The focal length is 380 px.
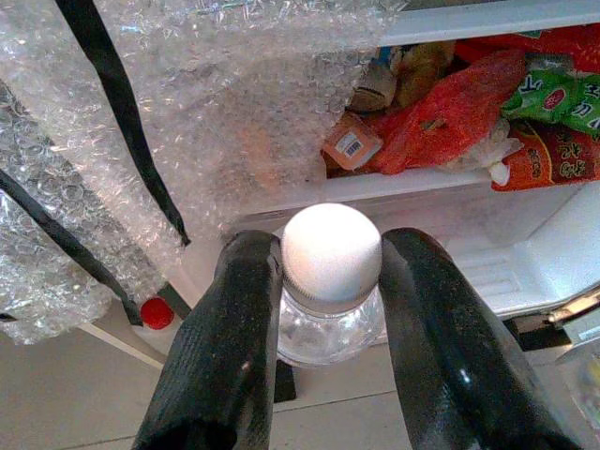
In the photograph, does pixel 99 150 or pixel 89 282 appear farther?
pixel 89 282

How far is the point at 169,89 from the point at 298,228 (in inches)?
4.51

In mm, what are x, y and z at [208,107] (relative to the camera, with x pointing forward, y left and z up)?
(198, 50, 61)

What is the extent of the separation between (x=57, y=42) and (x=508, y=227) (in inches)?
26.23

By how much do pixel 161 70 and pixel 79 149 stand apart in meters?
0.06

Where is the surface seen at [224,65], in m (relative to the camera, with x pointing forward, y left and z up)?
(0.174, 0.036, 0.073)

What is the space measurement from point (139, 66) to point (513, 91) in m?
0.40

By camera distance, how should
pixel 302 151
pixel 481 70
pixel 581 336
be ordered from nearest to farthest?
1. pixel 302 151
2. pixel 481 70
3. pixel 581 336

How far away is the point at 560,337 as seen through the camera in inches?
27.29

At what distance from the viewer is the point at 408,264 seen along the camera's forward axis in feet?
0.26

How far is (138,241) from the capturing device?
245 millimetres

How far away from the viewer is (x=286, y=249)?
9.5 centimetres

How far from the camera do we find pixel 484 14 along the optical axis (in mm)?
304

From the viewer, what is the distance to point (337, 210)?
0.323 ft

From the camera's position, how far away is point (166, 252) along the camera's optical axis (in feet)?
0.90

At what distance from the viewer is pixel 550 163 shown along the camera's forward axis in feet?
1.49

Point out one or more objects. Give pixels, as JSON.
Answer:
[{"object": "small clear bottle", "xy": [329, 281]}]

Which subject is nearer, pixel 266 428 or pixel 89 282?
pixel 266 428
